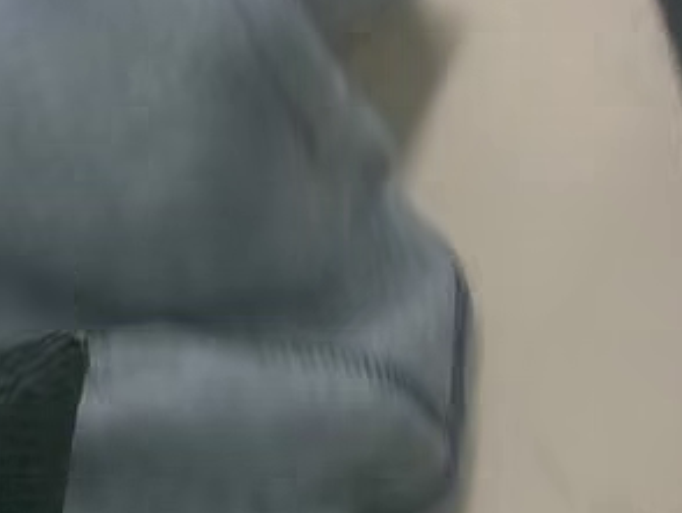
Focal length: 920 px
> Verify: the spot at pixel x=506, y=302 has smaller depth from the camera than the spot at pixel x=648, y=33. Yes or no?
yes
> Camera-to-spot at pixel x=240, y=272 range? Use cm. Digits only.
15.8
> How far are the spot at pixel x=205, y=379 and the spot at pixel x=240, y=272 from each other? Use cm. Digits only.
2.0
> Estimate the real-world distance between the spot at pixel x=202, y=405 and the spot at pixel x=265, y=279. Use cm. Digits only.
2.5
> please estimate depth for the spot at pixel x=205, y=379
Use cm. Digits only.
15.2
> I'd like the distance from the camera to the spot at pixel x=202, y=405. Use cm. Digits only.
15.0
